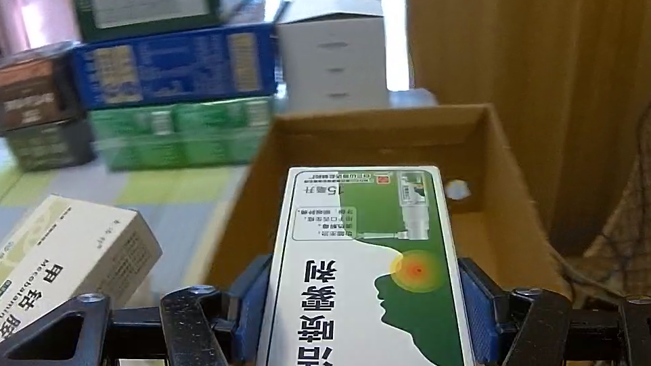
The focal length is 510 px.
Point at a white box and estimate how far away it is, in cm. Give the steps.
Position in the image: (329, 34)
Endpoints: (280, 54), (384, 48)
Size in the image = sqrt((384 - 280)^2 + (54 - 48)^2) = 104 px
Real size: about 12.3 cm
Depth = focal length * real size / size in the image = 510 * 12.3 / 104 = 60.3 cm
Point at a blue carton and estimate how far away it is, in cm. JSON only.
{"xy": [231, 58], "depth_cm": 57.4}
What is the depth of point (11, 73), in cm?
57.2
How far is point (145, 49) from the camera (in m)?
0.56
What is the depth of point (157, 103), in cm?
60.1
